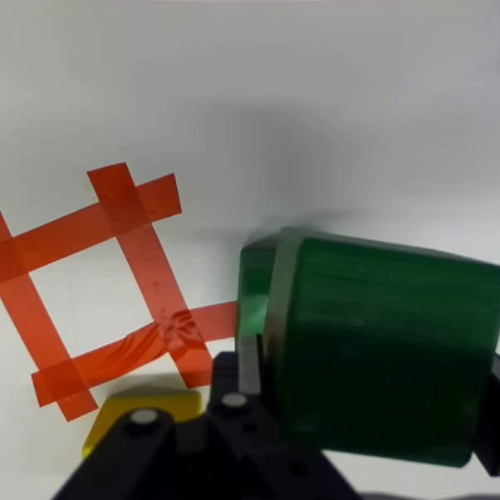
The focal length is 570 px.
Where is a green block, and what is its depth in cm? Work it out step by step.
Position in the image: (385, 356)
Opposite edges: (362, 453), (396, 245)
Size in pixels = √((396 − 362)² + (453 − 245)²) = 211 px
Physical size ≈ 5.2 cm
Depth = focal length × physical size / size in pixels = 570 × 5.2 / 211 = 14.0 cm
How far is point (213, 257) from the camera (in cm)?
27.3
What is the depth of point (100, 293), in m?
0.276
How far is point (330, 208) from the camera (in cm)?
26.8
